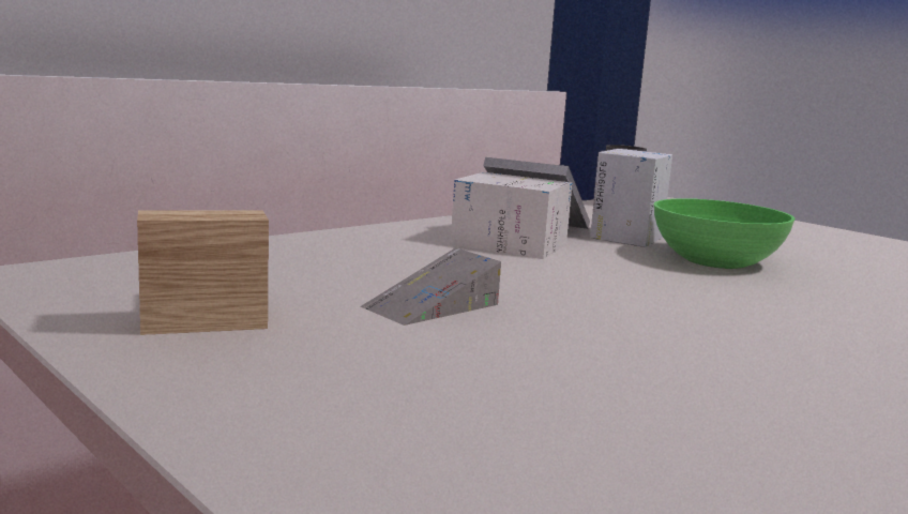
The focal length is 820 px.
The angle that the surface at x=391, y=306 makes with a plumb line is 70 degrees.
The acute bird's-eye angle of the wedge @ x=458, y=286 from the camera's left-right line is 43 degrees.
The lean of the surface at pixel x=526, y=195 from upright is 1 degree.
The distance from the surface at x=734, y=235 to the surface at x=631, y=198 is 145 mm.
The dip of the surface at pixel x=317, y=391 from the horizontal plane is 0 degrees.
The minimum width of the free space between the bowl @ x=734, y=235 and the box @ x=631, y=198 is 10 mm.
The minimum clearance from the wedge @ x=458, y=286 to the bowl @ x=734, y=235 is 245 mm.
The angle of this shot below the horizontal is 14 degrees.
